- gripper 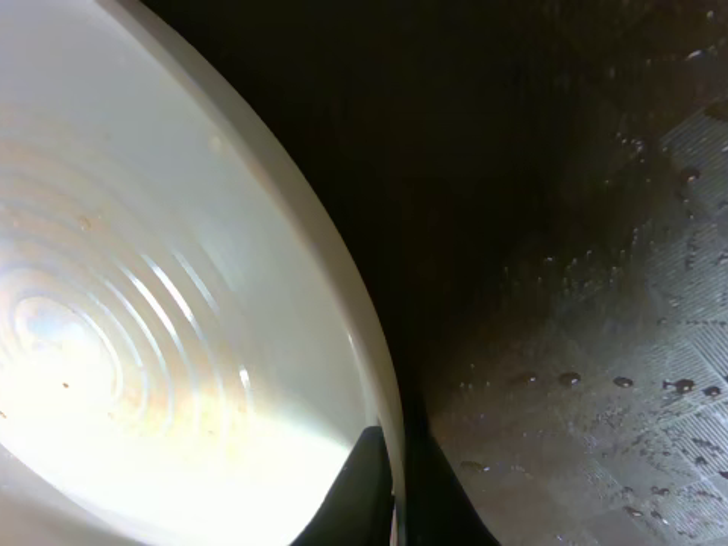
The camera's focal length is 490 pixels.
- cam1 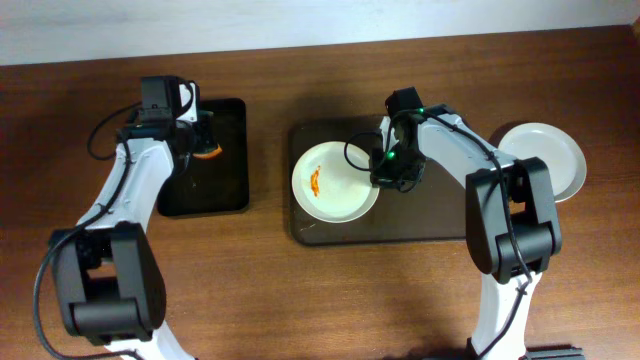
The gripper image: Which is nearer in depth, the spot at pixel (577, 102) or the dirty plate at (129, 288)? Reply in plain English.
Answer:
Checking the spot at pixel (577, 102) against the dirty plate at (129, 288), the one with less depth is the spot at pixel (577, 102).
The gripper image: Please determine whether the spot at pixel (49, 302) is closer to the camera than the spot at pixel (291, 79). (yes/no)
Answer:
no
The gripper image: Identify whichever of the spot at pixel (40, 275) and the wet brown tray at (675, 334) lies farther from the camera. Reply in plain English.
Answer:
Of the spot at pixel (40, 275) and the wet brown tray at (675, 334), the more remote from the camera is the spot at pixel (40, 275).
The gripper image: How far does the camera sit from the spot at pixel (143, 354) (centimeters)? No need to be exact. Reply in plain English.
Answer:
In camera coordinates, the spot at pixel (143, 354) has a depth of 11 cm.
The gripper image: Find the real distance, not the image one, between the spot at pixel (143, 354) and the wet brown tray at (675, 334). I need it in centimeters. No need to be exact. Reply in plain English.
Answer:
In the real scene, the spot at pixel (143, 354) and the wet brown tray at (675, 334) are separated by 11 cm, point to point.
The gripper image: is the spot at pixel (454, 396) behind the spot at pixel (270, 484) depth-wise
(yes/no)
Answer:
no
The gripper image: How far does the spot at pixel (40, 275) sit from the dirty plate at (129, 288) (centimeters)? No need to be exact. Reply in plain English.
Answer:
Taking depth into account, the dirty plate at (129, 288) and the spot at pixel (40, 275) are 3 cm apart.
